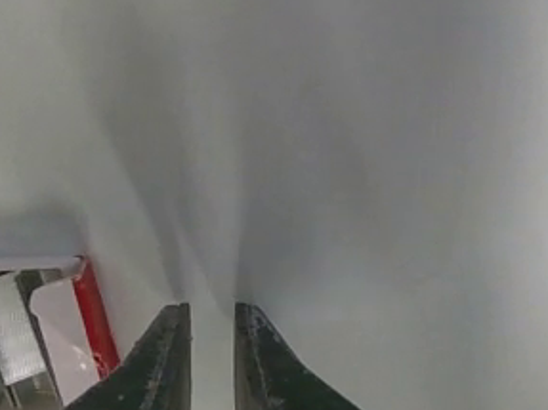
Checking the spot at column 274, row 191 against the spot at column 140, row 315, the farther from the camera turns out to be the spot at column 140, row 315.
The distance between the lens and the spot at column 27, row 88 is 0.147 metres.
Taking depth into account, the spot at column 274, row 191 and the spot at column 27, row 88 are 0.054 metres apart.
From the spot at column 140, row 315 to the spot at column 153, row 2 it is 0.068 metres.
As far as I can tell, the spot at column 153, row 2 is 0.132 metres from the camera.
Looking through the camera, the spot at column 285, row 260 is about 0.145 metres away.
The distance from the camera to the spot at column 100, row 168 is 0.149 metres.
As far as I can tell, the spot at column 94, row 145 is 0.148 metres from the camera.
